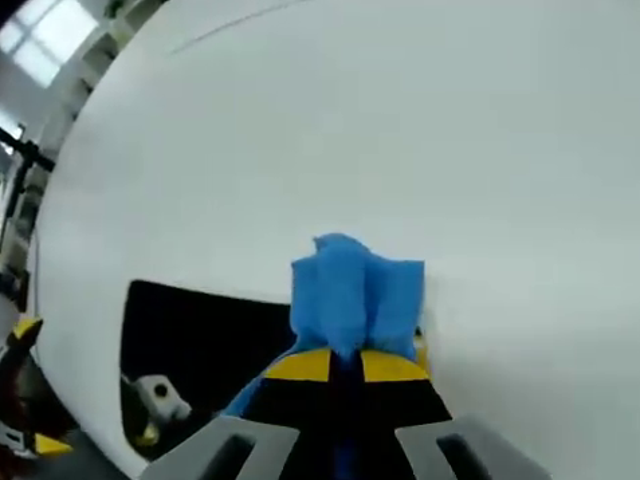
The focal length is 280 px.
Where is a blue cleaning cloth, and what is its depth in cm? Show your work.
Pixel: (357, 298)
Opposite edges: (293, 297), (418, 312)
Size in pixels = sqrt((418 - 293)^2 + (312 - 297)^2) = 126 px
Actual size: about 5.4 cm
Depth = focal length * actual size / size in pixels = 280 * 5.4 / 126 = 12.0 cm
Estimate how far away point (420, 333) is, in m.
0.126
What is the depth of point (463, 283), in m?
0.131
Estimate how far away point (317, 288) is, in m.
0.117
